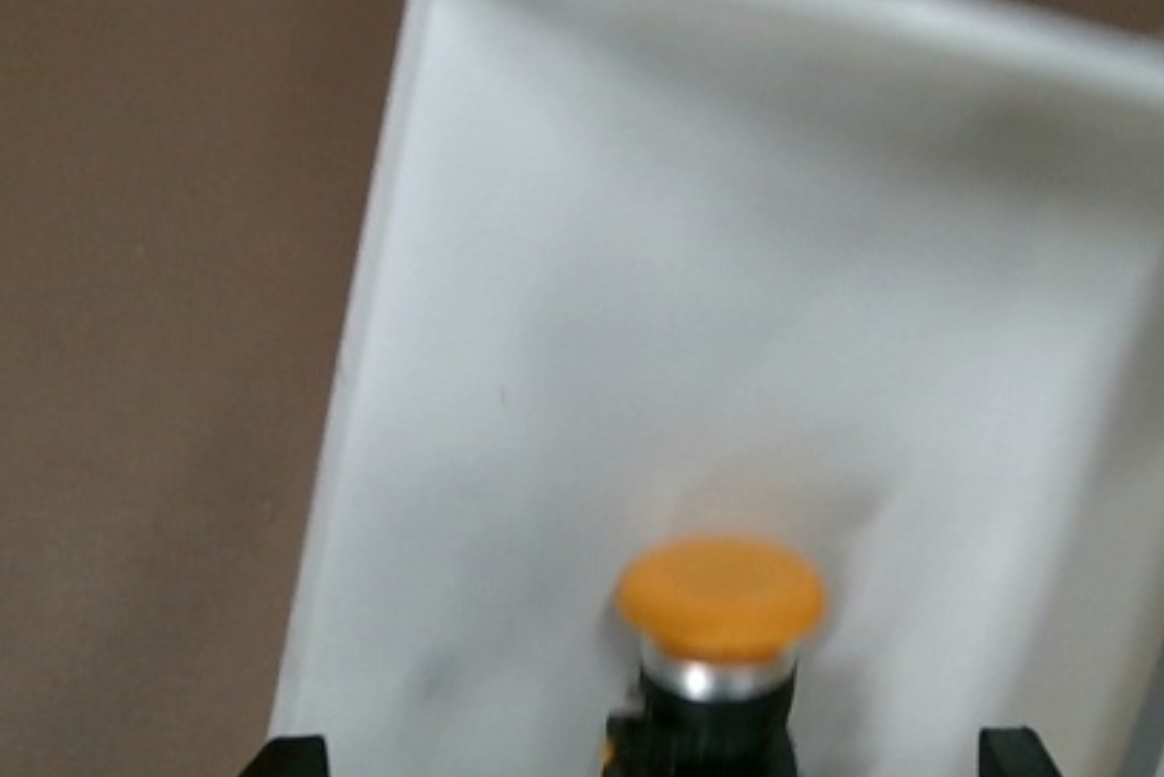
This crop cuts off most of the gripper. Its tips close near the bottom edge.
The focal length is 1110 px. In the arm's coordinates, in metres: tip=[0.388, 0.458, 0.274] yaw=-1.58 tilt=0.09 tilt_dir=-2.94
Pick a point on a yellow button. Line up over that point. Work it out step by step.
Yellow button: at (732, 601)
Going straight down, the gripper lands at: (668, 577)
Offset right in the picture ~ 0.013 m
Offset up in the picture ~ -0.004 m
Picture right, in the arm's axes = (cos(yaw), sin(yaw)) = (cos(-1.58), sin(-1.58)) = (-0.009, -1.000)
Picture up, in the arm's axes = (-sin(yaw), cos(yaw)) = (1.000, -0.009)
Move = offset right * picture right + offset up * picture up = 0.013 * (-0.009, -1.000) + (-0.004) * (1.000, -0.009) = (-0.004, -0.013) m
Goal = tip + move = (0.388, 0.458) + (-0.004, -0.013) = (0.384, 0.445) m
Distance to move = sqrt((-0.004)**2 + (-0.013)**2) = 0.014 m
Lined up to begin with (within 0.02 m)? 0.014 < 0.02, so yes
